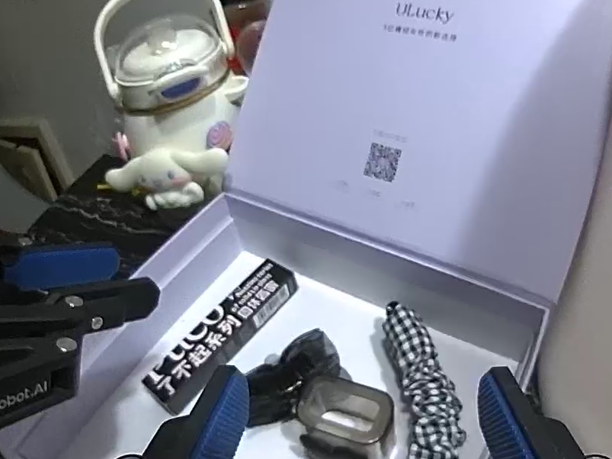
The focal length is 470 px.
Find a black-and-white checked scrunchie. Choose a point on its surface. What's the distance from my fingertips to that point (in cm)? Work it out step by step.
Where the fingertips would meet: at (368, 379), depth ~ 12.9 cm
Black-and-white checked scrunchie: at (430, 391), depth ~ 22.0 cm
Forward = object depth - fingertip depth = 22.0 - 12.9 = 9.1 cm
Right of the fingertips ~ 3.1 cm
Down from the fingertips ~ 3.2 cm
Total distance = sqrt(forward**2 + right**2 + down**2) = sqrt(9.1**2 + 3.1**2 + 3.2**2) = 10.1 cm
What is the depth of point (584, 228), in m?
0.21
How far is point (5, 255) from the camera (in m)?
0.15
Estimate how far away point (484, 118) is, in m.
0.23
